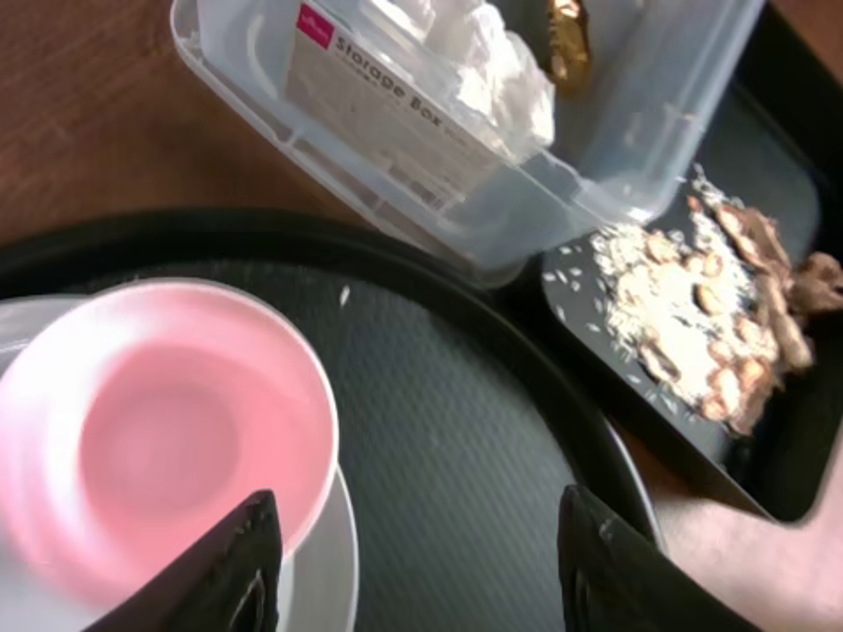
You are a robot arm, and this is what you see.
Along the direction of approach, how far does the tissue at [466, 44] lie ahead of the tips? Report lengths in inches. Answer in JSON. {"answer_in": 8.1}
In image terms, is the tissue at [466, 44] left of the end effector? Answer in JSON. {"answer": false}
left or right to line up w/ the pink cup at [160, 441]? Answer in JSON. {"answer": "left"}
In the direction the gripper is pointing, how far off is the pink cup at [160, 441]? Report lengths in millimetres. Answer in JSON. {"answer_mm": 95}
